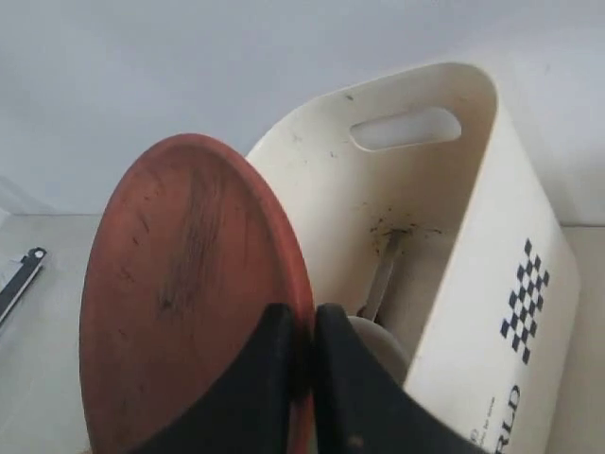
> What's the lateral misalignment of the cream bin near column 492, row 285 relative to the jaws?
0.074 m right
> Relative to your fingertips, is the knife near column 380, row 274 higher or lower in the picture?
Higher
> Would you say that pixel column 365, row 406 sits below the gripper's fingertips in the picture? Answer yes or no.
Yes
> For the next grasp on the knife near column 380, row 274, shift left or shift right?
Right
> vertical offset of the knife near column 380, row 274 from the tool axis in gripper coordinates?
0.102 m down
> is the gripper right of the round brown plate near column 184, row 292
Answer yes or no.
Yes
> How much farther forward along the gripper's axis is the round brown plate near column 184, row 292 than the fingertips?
About 0.037 m
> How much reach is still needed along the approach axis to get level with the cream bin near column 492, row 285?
About 0.059 m
